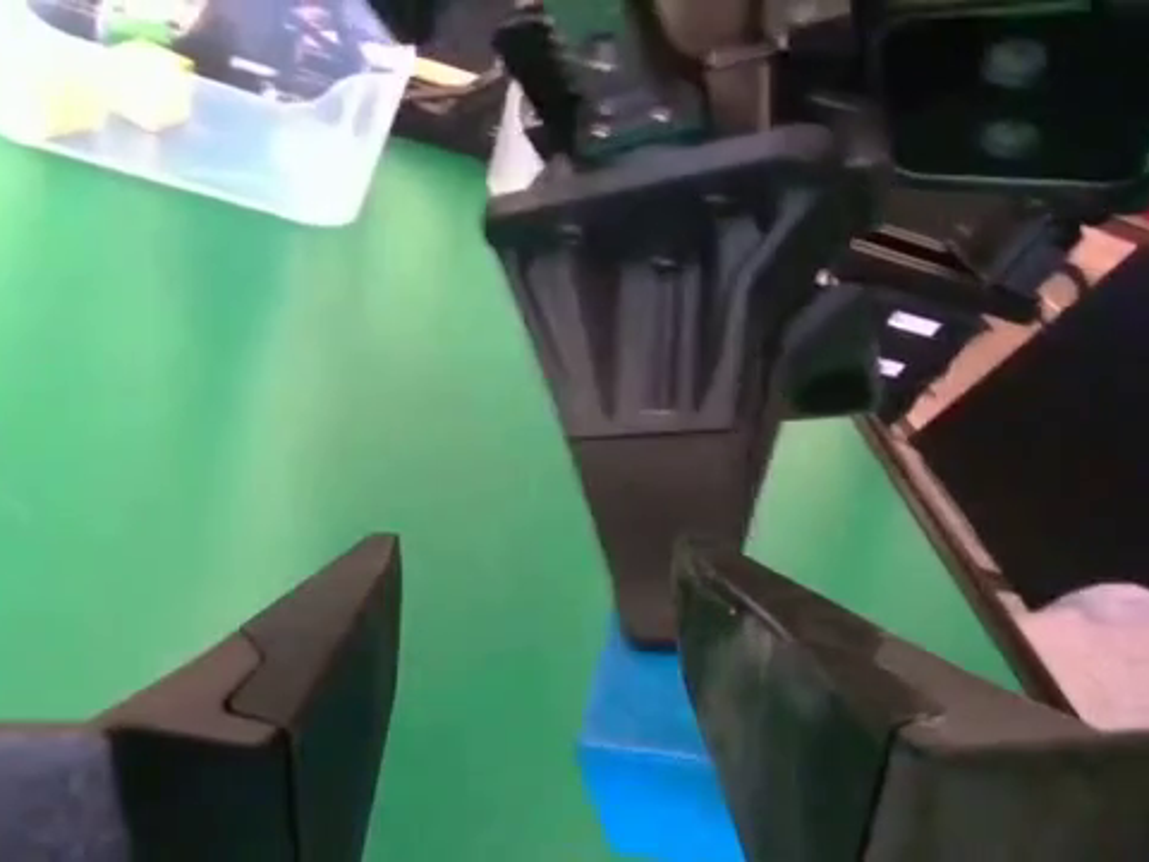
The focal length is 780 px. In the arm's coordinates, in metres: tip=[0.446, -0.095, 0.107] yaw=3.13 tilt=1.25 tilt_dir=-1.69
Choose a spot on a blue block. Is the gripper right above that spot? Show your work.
Blue block: pixel (645, 748)
Where the gripper would land: below the picture
Gap right in the picture ≈ 0.019 m
Gap up in the picture ≈ -0.016 m, ignoring height (the point only appears above the landing spot because of the viewpoint)
Picture right, in the arm's axes = (cos(yaw), sin(yaw)) = (cos(3.13), sin(3.13)) = (-1.000, 0.012)
Picture up, in the arm's axes = (-sin(yaw), cos(yaw)) = (-0.012, -1.000)
Move = gap right × picture right + gap up × picture up = 0.019 × (-1.000, 0.012) + (-0.016) × (-0.012, -1.000) = (-0.019, 0.016) m
New position = tip + move = (0.446, -0.095) + (-0.019, 0.016) = (0.427, -0.079) m
Length of the move = √((-0.019)² + 0.016²) = 0.025 m
Lined up (within 0.02 m)? 0.025 ≥ 0.02, so no
